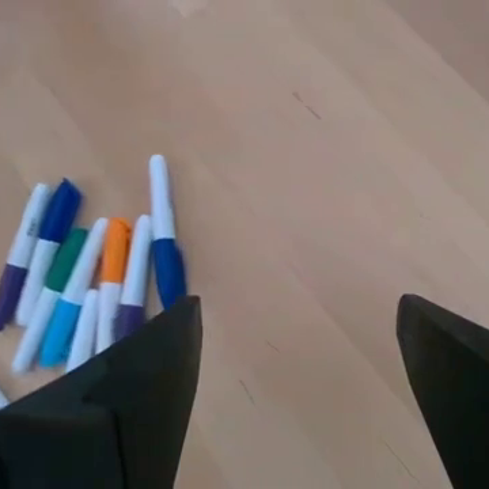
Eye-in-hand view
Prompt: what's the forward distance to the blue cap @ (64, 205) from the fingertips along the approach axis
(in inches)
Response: 6.0 inches

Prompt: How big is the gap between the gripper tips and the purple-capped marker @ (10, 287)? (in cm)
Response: 21.2 centimetres

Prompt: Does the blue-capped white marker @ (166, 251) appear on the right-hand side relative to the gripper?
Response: no

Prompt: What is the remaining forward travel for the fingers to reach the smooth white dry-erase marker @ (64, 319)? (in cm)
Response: 11.6 centimetres

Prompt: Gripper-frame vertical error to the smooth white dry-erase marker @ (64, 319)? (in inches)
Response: down 2.7 inches

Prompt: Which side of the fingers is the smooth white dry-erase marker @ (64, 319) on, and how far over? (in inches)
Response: left 4.8 inches

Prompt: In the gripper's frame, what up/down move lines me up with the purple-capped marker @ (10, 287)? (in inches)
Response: down 2.2 inches

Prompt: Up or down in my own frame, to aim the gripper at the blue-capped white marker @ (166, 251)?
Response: down

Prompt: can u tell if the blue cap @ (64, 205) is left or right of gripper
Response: left

